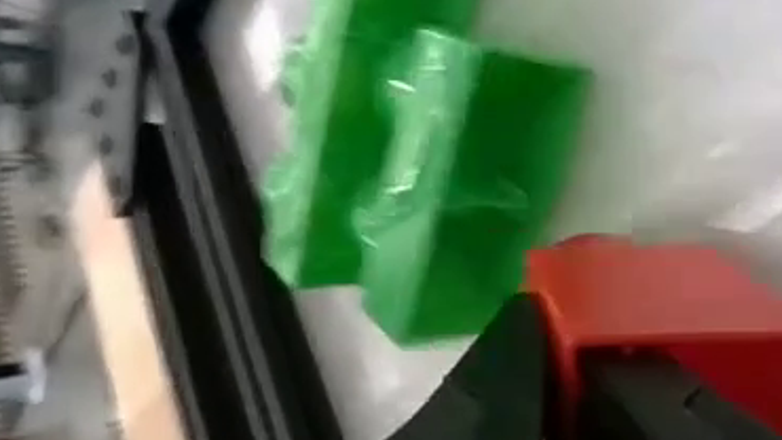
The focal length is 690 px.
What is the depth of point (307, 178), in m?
0.151
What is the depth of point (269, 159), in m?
0.226
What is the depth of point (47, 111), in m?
2.814
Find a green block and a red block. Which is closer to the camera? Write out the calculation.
Green block: at (489, 104), depth ≈ 12.4 cm
Red block: at (639, 299), depth ≈ 9.3 cm
Compare the depths: 9.3 < 12.4
Closer to the camera: red block
